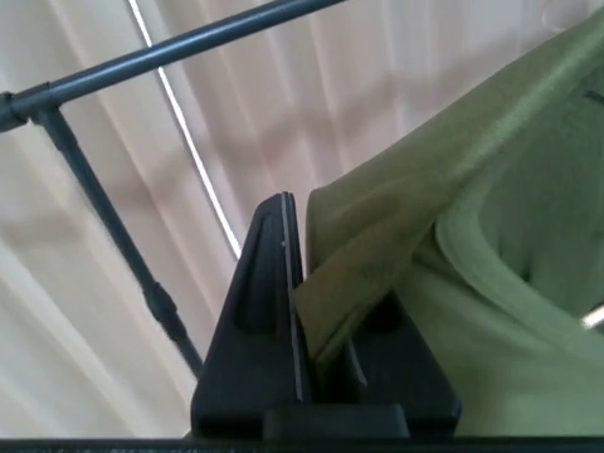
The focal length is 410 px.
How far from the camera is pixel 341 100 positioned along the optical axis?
683 mm

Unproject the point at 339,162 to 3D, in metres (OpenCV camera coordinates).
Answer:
(0.065, -0.114, 0.741)

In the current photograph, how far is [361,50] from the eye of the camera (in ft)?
2.129

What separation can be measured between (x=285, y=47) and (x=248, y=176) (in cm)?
21.8

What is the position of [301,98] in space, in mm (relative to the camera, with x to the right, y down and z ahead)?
(-2, -207, 663)

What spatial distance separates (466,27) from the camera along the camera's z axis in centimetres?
67.6

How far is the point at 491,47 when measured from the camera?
705 mm

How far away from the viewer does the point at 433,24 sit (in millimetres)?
664

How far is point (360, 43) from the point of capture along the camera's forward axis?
2.103 feet

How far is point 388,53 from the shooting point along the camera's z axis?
2.177 feet

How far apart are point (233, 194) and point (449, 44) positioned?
43.7cm

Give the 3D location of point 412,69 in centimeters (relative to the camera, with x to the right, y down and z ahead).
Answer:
(18.0, -26.0, 69.1)

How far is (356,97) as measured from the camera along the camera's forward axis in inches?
27.07

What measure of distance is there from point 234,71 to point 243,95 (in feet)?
0.124

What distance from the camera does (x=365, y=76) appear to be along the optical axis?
2.204ft
